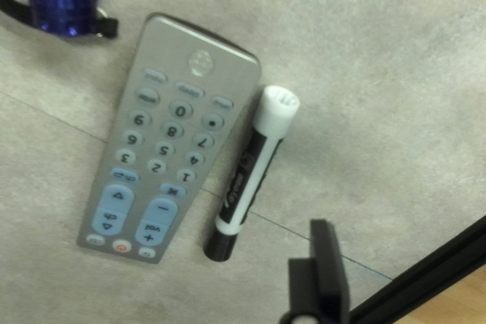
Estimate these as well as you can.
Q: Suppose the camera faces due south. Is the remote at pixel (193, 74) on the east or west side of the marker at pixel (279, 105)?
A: east
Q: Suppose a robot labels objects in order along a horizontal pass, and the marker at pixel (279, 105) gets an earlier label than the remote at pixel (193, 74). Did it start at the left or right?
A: right
